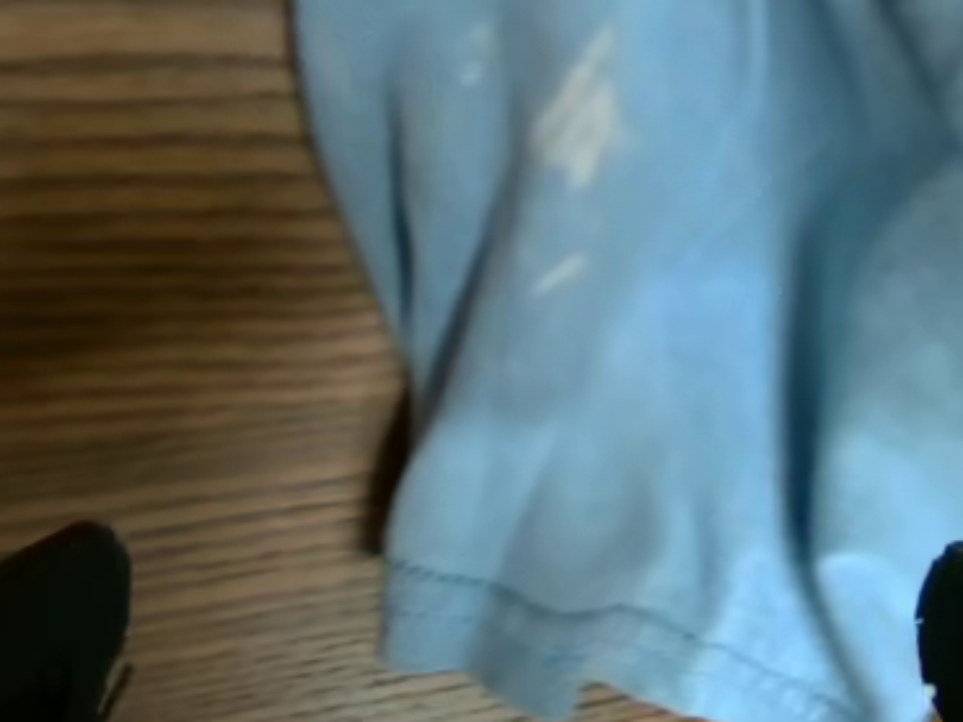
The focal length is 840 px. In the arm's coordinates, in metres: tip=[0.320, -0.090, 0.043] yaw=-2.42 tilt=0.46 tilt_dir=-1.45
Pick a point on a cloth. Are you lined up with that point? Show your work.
Cloth: pixel (858, 252)
Where the gripper would land: (449, 455)
Gap right in the image ≈ 0.064 m
Gap up in the image ≈ 0.035 m
Image right, in the arm's axes = (cos(yaw), sin(yaw)) = (cos(-2.42), sin(-2.42)) = (-0.751, -0.661)
Image up, in the arm's axes = (-sin(yaw), cos(yaw)) = (0.661, -0.751)
Move = gap right * image right + gap up * image up = 0.064 * (-0.751, -0.661) + 0.035 * (0.661, -0.751) = (-0.025, -0.069) m
New position = tip + move = (0.320, -0.090) + (-0.025, -0.069) = (0.295, -0.159) m
Distance to move = sqrt((-0.025)^2 + (-0.069)^2) = 0.073 m
Lined up (within 0.02 m)? 0.073 >= 0.02, so no
